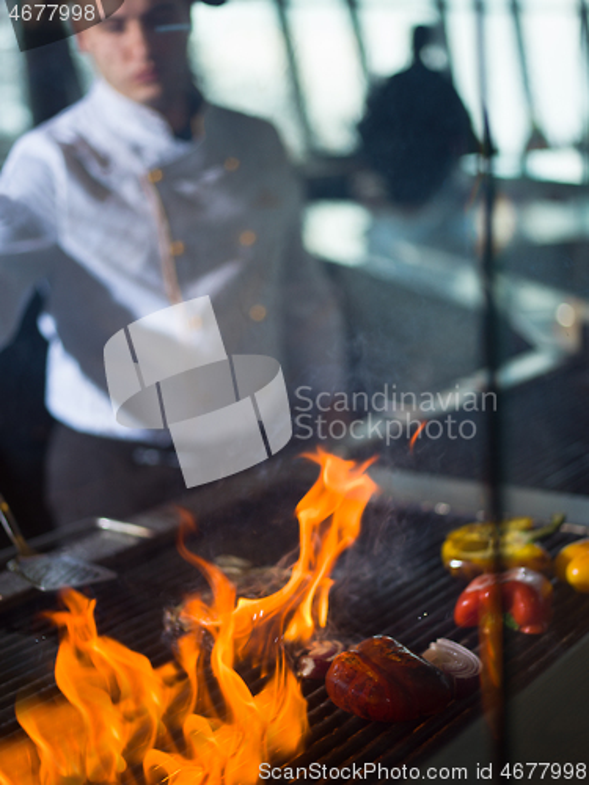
Which would the camera see as farther away: the grilled vegetable located at column 387, row 682 or the yellow bell pepper located at column 512, row 547?
the yellow bell pepper

Find the distance between the grilled vegetable located at column 387, row 682 and the red bell pepper located at column 514, row 598. Measure in centimetres.
16.2 centimetres

Which thing is bigger actually, the red bell pepper located at column 514, row 598 or the yellow bell pepper located at column 512, row 547?
the yellow bell pepper

What does the grilled vegetable located at column 387, row 682 measure lengthwise? Measure in centimetres.
9.6 centimetres

For this image, determine the depth of the red bell pepper located at column 514, row 598. Measure in centimetres.
104.6 centimetres

